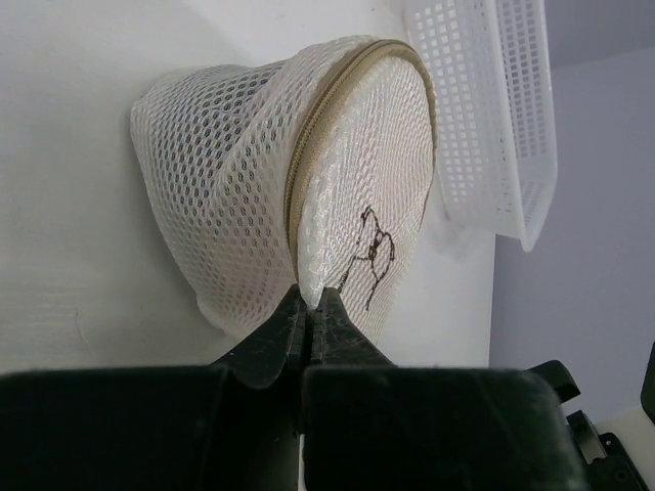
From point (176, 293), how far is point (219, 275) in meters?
0.07

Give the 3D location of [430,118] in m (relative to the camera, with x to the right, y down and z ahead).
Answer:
(0.052, -0.069, 0.206)

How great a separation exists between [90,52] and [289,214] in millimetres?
149

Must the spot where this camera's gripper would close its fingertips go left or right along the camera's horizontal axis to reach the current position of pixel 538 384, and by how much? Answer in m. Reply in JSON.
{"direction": "right", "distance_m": 0.023}

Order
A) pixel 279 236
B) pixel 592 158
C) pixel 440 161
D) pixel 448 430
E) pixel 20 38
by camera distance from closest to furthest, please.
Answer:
pixel 448 430
pixel 279 236
pixel 20 38
pixel 440 161
pixel 592 158

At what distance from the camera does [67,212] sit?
18.5 centimetres

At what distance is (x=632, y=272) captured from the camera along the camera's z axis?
0.63m

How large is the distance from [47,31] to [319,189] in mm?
158

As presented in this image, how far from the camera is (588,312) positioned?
658 mm

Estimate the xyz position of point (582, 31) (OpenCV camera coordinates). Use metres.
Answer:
(0.419, -0.365, 0.657)

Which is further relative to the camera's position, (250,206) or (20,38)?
(20,38)

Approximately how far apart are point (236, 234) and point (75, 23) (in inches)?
5.37

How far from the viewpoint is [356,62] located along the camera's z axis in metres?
0.14

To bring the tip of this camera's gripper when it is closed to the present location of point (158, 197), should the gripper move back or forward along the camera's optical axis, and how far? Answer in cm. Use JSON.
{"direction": "forward", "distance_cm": 3.2}

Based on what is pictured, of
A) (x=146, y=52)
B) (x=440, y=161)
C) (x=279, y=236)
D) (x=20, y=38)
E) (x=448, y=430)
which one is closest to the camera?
(x=448, y=430)

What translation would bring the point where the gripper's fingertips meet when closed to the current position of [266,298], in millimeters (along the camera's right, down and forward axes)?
(-20, 3, 15)

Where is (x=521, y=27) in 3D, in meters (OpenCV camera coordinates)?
(0.273, -0.320, 0.566)

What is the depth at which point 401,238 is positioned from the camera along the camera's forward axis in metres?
0.21

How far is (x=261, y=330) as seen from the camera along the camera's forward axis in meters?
0.10

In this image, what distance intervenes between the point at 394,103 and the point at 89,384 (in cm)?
15.9

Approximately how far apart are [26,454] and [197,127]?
15.0cm

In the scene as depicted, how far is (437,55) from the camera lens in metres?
0.43

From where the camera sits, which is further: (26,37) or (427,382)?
(26,37)

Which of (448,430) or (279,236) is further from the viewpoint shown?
(279,236)

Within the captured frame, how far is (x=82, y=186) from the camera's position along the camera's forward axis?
7.49 inches

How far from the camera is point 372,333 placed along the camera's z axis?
0.676ft

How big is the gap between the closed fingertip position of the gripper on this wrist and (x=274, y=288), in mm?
18
